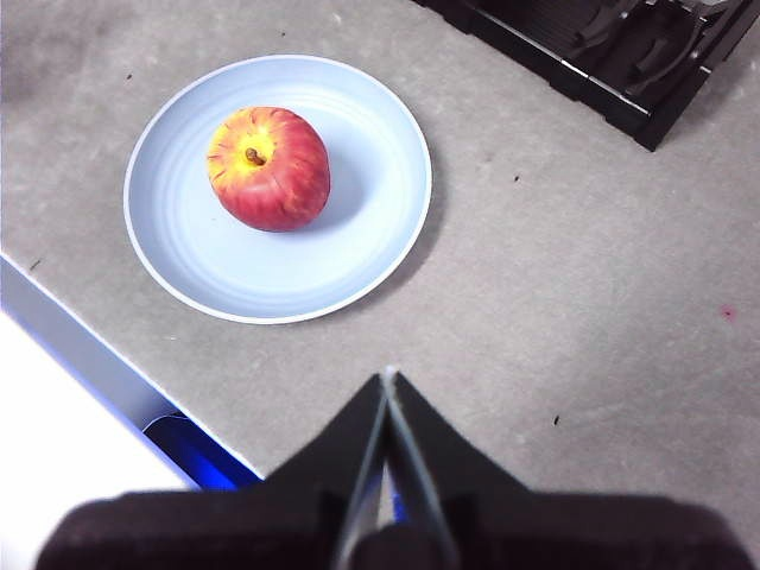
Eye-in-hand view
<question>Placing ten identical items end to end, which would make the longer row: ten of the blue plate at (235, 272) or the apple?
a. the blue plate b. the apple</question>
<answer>a. the blue plate</answer>
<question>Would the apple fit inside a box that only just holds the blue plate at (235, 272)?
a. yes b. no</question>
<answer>a. yes</answer>
